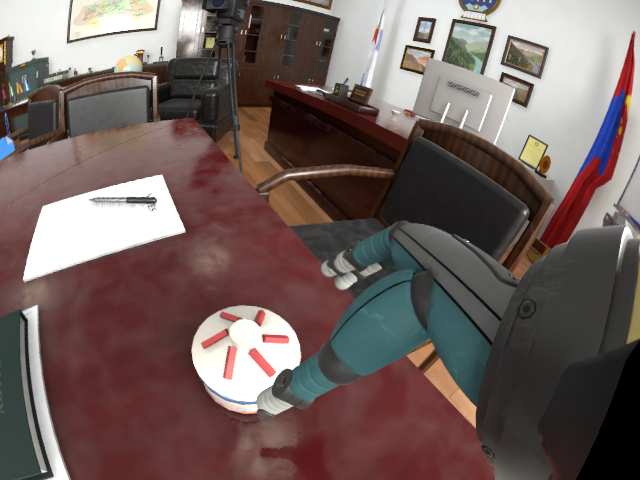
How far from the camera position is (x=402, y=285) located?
0.248 feet

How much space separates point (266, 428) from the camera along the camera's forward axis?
179 mm

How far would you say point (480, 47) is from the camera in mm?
2216

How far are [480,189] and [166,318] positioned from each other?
0.763 meters

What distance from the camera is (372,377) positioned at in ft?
0.770

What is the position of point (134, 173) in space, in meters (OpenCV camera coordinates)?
(-0.382, -0.137, 0.452)

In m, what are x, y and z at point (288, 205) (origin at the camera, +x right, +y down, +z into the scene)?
(-0.227, -0.249, 1.924)

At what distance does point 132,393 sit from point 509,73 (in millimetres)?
3558

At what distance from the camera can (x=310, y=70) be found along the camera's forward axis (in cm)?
455.1

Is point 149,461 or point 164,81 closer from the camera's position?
point 149,461

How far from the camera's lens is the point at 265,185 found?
2.578 feet

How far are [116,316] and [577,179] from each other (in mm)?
2911

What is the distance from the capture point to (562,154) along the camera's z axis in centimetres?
183.3

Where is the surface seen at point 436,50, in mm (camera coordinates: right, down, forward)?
(1561, -2538, 2746)

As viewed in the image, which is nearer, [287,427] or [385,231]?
[385,231]

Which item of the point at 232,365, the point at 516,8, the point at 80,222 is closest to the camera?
the point at 232,365

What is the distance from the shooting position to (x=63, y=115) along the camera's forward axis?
0.821 metres

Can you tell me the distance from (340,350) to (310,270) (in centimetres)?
25.7

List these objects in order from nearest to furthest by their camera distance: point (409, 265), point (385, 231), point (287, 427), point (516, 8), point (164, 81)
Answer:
point (409, 265)
point (385, 231)
point (287, 427)
point (516, 8)
point (164, 81)

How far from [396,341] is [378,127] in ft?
4.401

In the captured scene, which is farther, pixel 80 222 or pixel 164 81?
pixel 164 81

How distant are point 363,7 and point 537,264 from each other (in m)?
5.466

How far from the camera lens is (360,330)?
7.8cm
